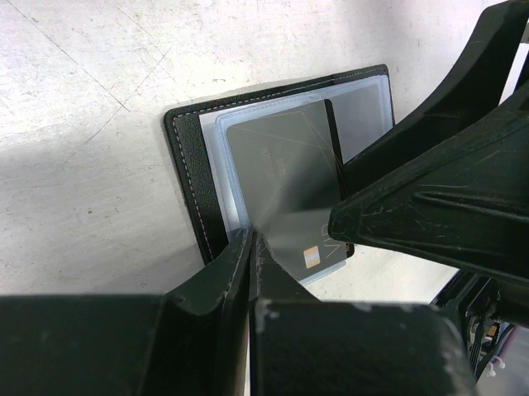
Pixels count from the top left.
Query: Please estimate the real-world length of the grey credit card, taking its longest visible dimension.
Result: 86 millimetres
